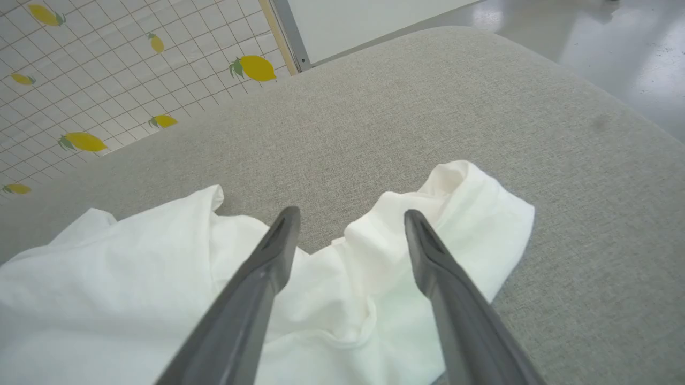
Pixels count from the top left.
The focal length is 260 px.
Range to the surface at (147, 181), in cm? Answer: 26.2 centimetres.
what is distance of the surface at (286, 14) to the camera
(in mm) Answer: 835 millimetres.
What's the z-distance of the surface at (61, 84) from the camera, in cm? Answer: 66.8 centimetres.
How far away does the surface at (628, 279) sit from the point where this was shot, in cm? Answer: 13.1 centimetres.
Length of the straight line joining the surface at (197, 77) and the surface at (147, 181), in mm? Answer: 622 millimetres.
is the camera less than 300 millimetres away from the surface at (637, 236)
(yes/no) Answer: Yes.
